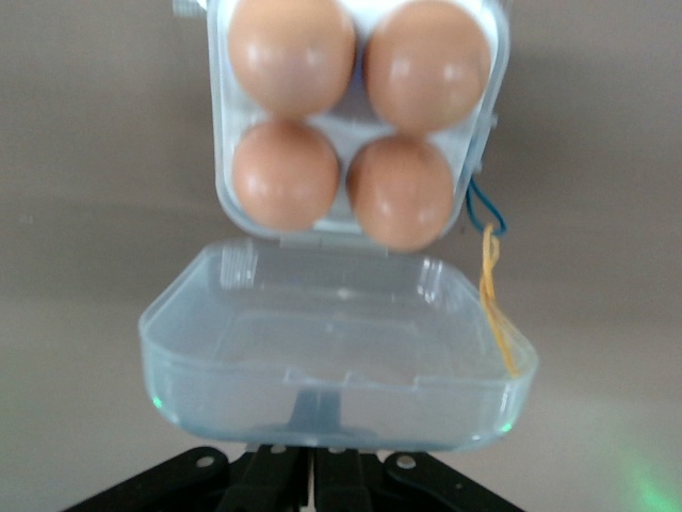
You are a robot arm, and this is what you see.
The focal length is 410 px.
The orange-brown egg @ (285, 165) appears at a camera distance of 14.7 centimeters.
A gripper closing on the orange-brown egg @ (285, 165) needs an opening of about 3.9 centimeters.
